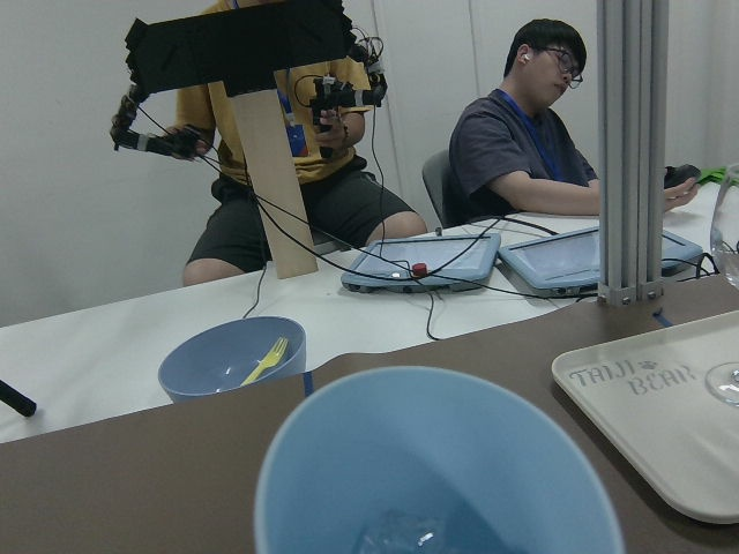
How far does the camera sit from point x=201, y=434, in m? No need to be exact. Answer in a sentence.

Point x=201, y=434 has a depth from the camera of 0.55 m.

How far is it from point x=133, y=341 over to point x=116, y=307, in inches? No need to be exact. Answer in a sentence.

The real-world distance between point x=133, y=341 and point x=116, y=307 is approximately 9 in.

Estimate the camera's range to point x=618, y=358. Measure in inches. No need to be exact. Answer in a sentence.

From the viewpoint of this photo, point x=618, y=358 is 21 in away.

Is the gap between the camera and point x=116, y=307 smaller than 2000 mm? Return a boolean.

True

